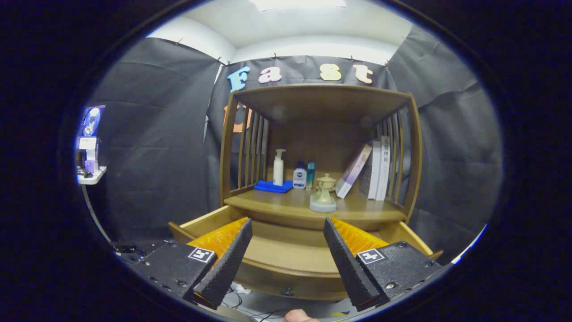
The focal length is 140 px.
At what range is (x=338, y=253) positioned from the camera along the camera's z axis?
0.284 ft

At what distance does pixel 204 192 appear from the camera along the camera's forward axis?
1087 millimetres

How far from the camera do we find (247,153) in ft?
1.721

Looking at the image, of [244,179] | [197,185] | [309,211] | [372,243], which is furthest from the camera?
[197,185]

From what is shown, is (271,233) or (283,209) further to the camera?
(271,233)

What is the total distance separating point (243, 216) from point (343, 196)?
0.369 m

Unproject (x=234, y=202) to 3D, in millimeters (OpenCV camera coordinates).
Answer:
(-164, 133, 388)

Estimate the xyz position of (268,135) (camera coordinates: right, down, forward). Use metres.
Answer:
(-0.109, -0.159, 0.705)

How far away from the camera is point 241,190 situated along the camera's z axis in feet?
1.620

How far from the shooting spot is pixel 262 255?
0.290 metres

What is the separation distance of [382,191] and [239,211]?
1.682 ft

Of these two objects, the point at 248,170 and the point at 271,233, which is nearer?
the point at 271,233

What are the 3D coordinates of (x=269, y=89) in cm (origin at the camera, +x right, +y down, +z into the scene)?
(-5.8, -23.7, 35.0)

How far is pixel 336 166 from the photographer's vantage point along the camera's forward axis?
0.641 meters

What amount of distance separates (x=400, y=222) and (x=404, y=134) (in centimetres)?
91.6

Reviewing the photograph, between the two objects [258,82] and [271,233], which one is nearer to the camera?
[271,233]

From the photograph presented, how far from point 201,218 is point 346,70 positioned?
1510 millimetres

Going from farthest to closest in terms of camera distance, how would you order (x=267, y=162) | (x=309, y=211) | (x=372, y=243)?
1. (x=267, y=162)
2. (x=309, y=211)
3. (x=372, y=243)

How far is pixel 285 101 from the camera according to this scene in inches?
17.15

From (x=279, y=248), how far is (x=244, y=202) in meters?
0.187

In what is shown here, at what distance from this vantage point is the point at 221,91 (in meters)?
1.073

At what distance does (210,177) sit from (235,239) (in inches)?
47.26

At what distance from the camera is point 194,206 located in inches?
37.67
